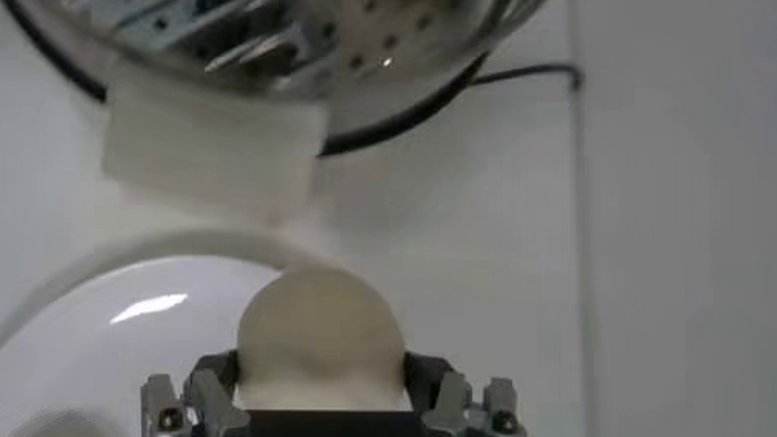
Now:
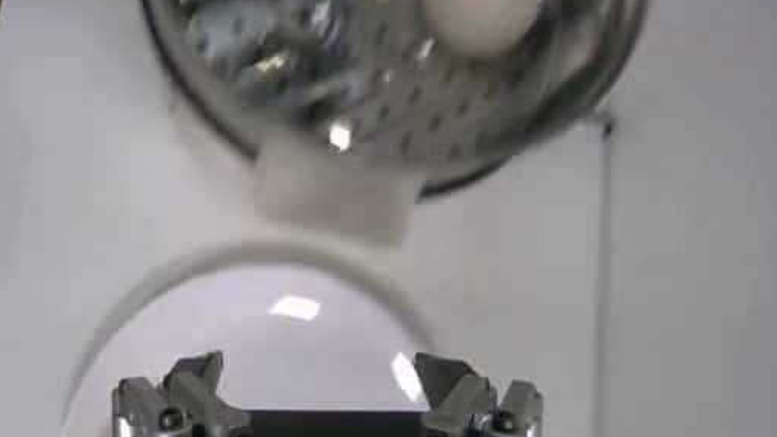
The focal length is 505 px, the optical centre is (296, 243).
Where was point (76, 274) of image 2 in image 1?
out of view
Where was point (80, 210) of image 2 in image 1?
out of view
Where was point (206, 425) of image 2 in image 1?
on the gripper
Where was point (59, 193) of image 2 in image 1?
out of view
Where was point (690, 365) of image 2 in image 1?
[658, 343]
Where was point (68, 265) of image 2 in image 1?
out of view
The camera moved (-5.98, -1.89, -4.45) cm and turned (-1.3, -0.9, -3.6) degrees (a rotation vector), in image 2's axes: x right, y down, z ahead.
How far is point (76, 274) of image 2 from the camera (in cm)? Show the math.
Same point in image 1: out of view, so can't triangulate
Depth ≈ 41.2 cm
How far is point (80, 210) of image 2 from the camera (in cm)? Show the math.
Same point in image 1: out of view, so can't triangulate
Depth ≈ 42.1 cm
